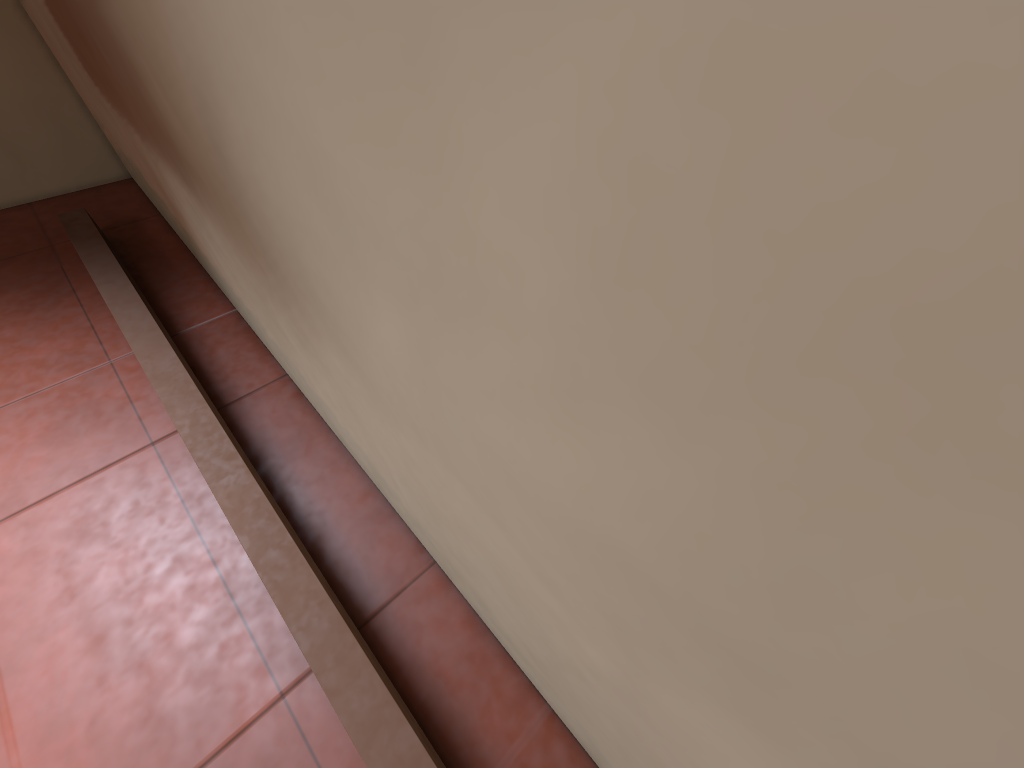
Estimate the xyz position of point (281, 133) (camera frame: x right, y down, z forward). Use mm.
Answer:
(-208, -226, 376)

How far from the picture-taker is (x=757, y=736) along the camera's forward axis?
30.5 cm

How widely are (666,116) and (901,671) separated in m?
0.24

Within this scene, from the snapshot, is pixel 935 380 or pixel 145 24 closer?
pixel 935 380

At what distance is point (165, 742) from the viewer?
921mm

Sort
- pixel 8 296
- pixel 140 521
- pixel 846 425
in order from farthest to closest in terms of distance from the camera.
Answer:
pixel 8 296, pixel 140 521, pixel 846 425

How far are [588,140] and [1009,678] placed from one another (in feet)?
0.80

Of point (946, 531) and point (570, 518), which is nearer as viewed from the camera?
point (946, 531)

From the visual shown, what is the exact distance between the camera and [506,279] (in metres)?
0.24

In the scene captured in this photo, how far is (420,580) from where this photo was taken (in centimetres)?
116.0

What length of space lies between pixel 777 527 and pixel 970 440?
0.279 ft

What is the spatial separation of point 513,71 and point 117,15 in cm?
82.3

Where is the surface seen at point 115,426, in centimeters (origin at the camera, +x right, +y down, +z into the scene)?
(-130.4, 14.0, 137.2)

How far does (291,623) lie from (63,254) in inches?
81.72

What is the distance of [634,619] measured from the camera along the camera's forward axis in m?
0.36

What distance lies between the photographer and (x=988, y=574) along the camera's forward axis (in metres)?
0.13

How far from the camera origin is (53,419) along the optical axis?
137.0 centimetres

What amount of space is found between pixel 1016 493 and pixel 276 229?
2.259 feet

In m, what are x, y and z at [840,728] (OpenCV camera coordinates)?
(0.180, 0.189, 0.229)

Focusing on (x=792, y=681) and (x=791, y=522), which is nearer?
(x=791, y=522)

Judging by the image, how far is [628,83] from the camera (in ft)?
0.45

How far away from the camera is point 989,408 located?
111 mm

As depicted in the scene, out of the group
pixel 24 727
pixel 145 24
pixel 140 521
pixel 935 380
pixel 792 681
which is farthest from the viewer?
pixel 140 521
